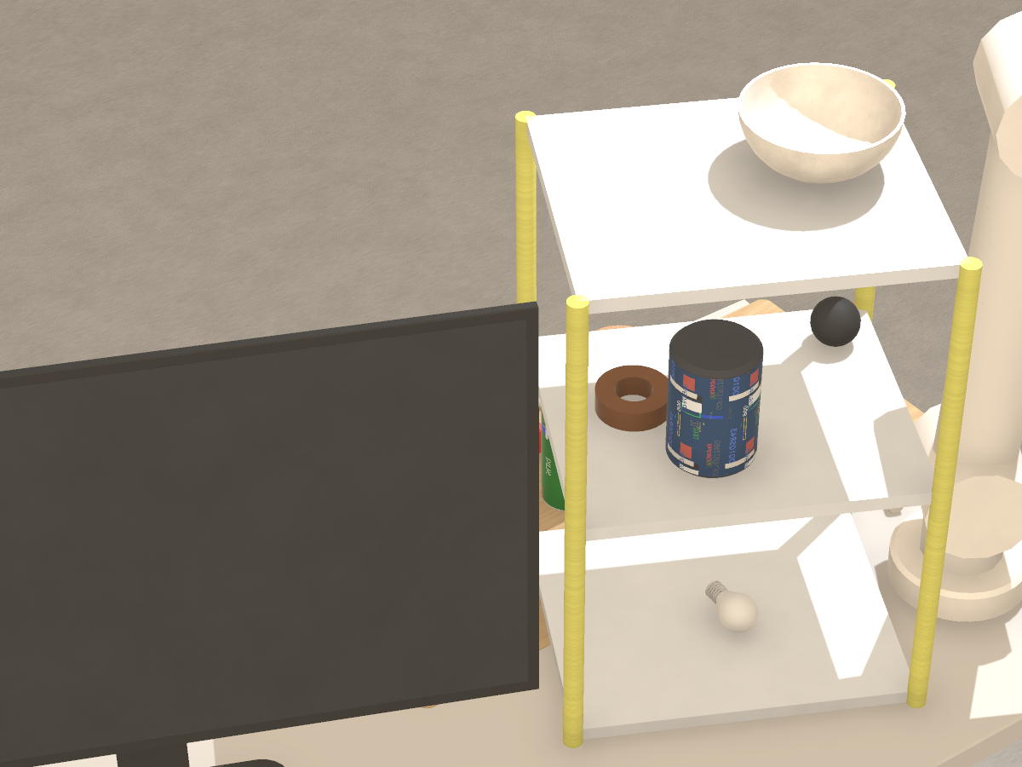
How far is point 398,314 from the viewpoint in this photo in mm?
3751

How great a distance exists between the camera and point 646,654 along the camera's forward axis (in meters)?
2.292

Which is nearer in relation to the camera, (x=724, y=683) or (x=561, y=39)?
(x=724, y=683)

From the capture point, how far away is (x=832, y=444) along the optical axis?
216.0 cm

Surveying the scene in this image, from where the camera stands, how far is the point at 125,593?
1.943m

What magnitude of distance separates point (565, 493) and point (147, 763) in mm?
388

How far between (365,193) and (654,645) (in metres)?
1.795

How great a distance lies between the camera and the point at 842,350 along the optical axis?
2.256m

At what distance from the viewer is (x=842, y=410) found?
219.4 centimetres

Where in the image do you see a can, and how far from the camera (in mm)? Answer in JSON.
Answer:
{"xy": [714, 398], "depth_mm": 2072}

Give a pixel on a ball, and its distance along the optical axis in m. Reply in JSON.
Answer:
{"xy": [835, 321], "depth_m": 2.231}

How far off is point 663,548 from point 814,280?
498mm

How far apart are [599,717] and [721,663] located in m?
0.125

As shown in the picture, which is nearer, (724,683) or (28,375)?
(28,375)

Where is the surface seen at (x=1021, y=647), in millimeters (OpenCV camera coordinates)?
(445, 230, 2314)

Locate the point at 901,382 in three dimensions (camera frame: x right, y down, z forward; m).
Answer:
(0.533, -0.002, 3.625)

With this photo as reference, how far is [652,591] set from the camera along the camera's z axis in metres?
2.353

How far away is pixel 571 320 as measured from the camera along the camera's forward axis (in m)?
1.942
